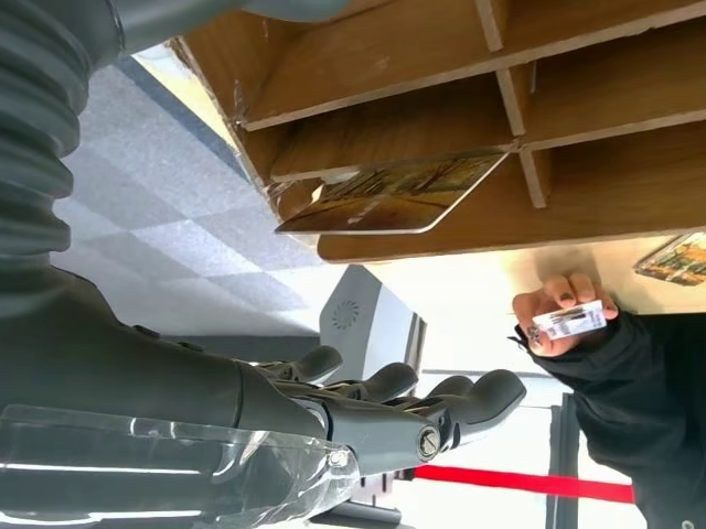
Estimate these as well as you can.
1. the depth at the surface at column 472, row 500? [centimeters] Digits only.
359.9
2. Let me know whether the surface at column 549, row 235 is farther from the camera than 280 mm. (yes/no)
No
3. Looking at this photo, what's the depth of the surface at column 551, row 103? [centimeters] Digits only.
14.3
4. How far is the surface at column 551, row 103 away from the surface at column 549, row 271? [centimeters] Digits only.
34.0
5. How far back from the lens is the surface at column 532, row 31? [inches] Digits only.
5.0
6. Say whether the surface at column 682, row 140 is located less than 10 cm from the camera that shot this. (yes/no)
No
